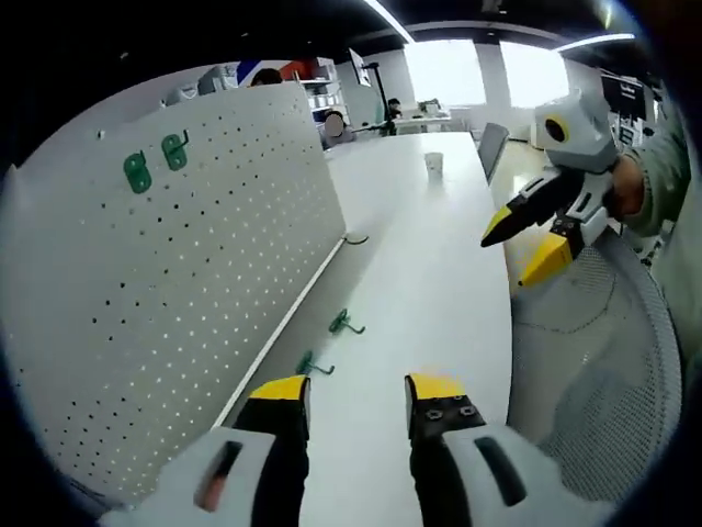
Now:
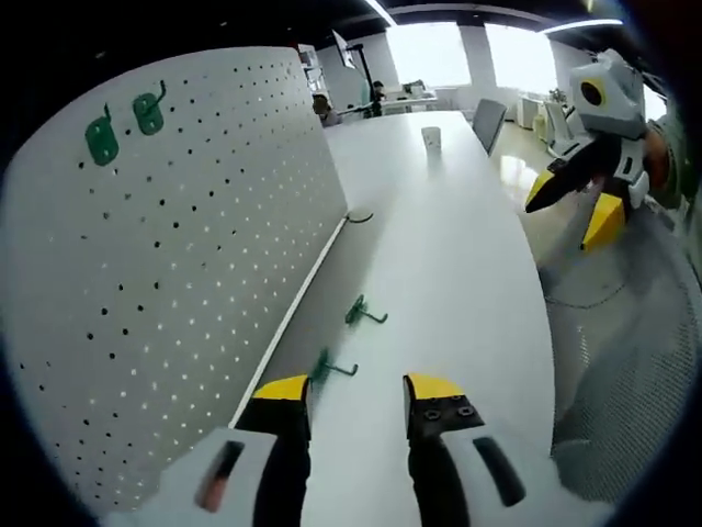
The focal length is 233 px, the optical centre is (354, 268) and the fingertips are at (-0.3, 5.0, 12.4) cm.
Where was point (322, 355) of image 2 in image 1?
[305, 357]
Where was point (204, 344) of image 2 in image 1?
[201, 351]
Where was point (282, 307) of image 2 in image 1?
[276, 317]
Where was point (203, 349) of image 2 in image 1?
[200, 355]
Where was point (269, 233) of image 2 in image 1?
[270, 251]
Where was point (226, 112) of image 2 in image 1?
[238, 147]
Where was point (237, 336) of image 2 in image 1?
[229, 347]
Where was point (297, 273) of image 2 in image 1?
[294, 287]
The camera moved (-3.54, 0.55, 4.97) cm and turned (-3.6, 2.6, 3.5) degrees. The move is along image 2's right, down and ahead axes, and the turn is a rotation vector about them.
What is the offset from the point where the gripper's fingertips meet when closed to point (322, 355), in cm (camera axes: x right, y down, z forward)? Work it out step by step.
Match in image 1: (305, 357)
Lens distortion: small
Corrected for the turn = (305, 357) rotated by (3.6, -2.6, -3.5) degrees = (300, 344)
Disparity in x = 300 - 322 = -22 px
Pixels from centre = 300 - 354 = -54 px
Depth = (focal length · move right - pixels from centre · move ahead) / disparity = (233 · (-3.54) - (-54) · 4.97) / (-22) = (-824.82 - (-268.38)) / (-22) = -556.44 / (-22) = 25.3 cm
Right of the camera ≈ -3.7 cm
Down from the camera ≈ 10.0 cm
Offset = (right, down, depth) - fingertips = (-3.7, 10.0, 25.3) - (-0.3, 5.0, 12.4) = (-3.4, 5.0, 12.9) cm
Between the fingers? no
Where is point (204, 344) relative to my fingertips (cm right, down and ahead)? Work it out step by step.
Match in image 1: (201, 351)
Lens distortion: too large to triangulate
Depth ≈ 19.1 cm
Right of the camera ≈ -15.2 cm
Down from the camera ≈ 7.7 cm
Offset = (right, down, depth) - fingertips = (-15.2, 7.7, 19.1) - (-0.3, 5.0, 12.4) = (-14.9, 2.7, 6.7) cm
Between the fingers? no
